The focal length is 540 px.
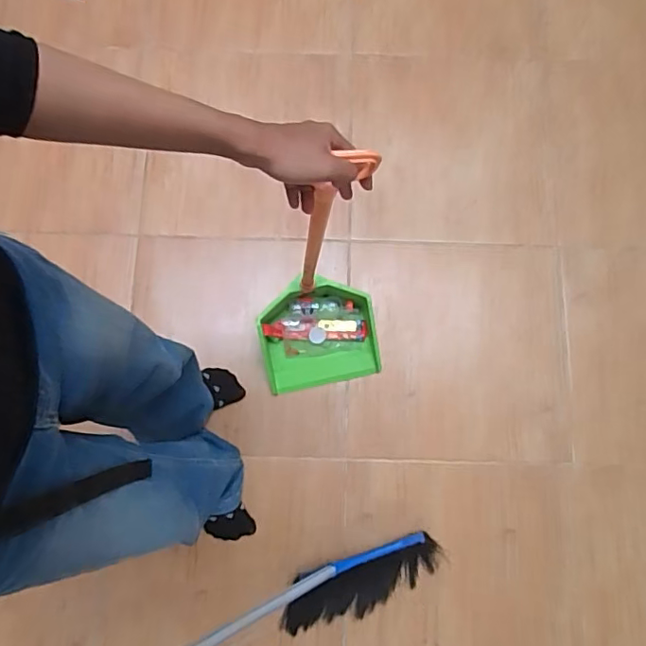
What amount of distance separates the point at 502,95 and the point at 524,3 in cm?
24.1

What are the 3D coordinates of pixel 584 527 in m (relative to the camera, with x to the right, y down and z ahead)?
(0.538, 0.420, 1.130)

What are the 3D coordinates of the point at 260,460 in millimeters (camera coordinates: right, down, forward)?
(-136, 298, 1189)

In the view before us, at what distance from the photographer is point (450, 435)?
119.3cm

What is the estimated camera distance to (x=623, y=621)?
1102 millimetres

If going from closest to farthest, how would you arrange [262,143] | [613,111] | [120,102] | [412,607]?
[120,102]
[262,143]
[412,607]
[613,111]

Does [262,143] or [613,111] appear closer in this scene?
[262,143]

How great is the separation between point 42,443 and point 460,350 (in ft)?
3.06

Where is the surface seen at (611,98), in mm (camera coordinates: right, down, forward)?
(687, -534, 1275)

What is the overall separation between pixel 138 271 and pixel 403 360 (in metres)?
0.64

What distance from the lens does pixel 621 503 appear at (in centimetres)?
113.2

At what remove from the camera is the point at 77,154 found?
4.390ft

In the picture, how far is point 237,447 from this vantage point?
1.16 m

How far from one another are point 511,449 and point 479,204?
56.2cm

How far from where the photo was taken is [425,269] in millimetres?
1270

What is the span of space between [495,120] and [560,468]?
815mm

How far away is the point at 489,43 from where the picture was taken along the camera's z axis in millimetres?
1317

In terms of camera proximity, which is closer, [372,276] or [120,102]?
[120,102]

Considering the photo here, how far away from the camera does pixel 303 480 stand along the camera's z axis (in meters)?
1.19

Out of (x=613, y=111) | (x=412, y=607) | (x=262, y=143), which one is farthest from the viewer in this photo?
(x=613, y=111)

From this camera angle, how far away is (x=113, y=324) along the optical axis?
0.60 meters

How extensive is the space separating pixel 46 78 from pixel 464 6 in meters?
1.27
